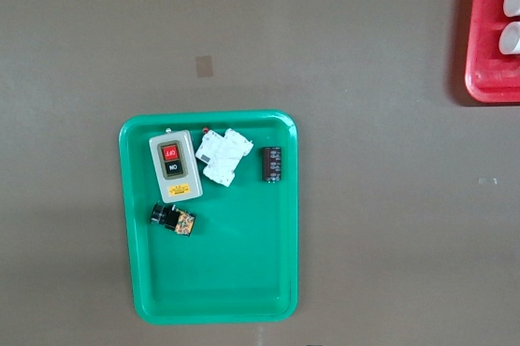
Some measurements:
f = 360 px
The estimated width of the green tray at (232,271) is 0.26 m.
